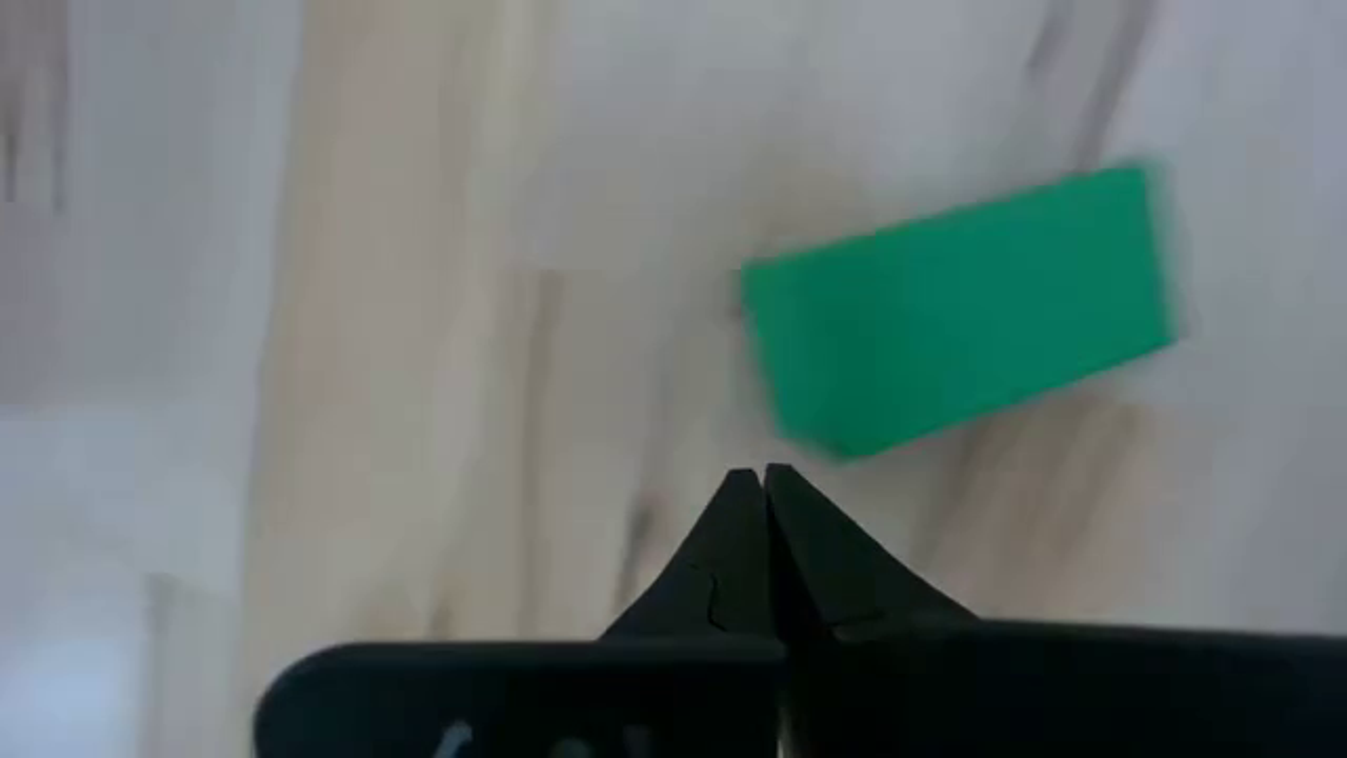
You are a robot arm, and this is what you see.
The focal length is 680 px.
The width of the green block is 30 mm.
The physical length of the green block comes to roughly 59 mm.
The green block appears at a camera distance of 102 mm.
